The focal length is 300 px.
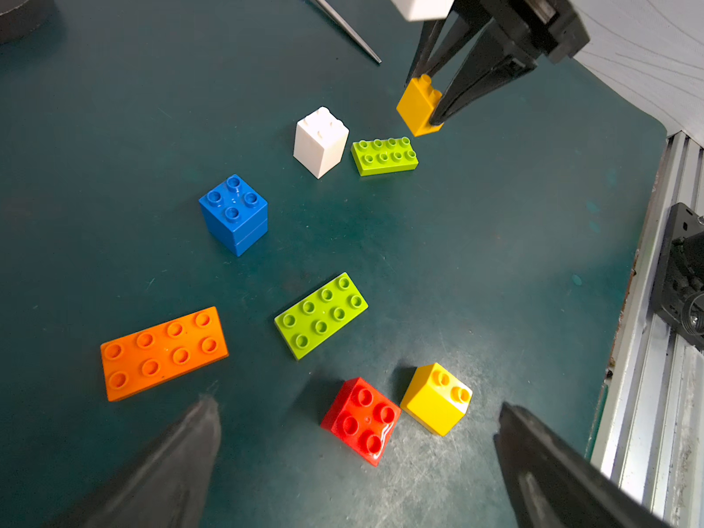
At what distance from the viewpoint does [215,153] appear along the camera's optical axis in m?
0.251

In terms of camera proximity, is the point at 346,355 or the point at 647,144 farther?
the point at 647,144

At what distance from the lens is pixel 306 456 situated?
18.6 centimetres

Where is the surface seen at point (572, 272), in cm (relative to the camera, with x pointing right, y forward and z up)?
(22.9, 30.0, -0.8)

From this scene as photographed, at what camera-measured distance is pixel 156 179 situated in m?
0.230

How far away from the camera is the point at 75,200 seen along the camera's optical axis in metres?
0.210

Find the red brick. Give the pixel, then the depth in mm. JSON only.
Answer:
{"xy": [361, 419], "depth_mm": 167}

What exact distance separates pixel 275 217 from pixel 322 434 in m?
0.152

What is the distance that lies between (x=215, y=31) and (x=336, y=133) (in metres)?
0.188

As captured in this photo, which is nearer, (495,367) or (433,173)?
(495,367)

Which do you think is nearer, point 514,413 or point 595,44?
point 514,413

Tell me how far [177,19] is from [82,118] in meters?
0.144

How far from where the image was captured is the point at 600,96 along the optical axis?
0.463 metres

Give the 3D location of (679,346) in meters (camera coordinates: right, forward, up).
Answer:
(0.339, 0.298, -0.080)

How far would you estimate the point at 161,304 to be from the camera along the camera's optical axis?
200 millimetres

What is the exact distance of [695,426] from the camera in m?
0.262

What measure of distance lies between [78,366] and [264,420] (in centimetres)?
11.0

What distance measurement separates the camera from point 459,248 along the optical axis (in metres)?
0.275
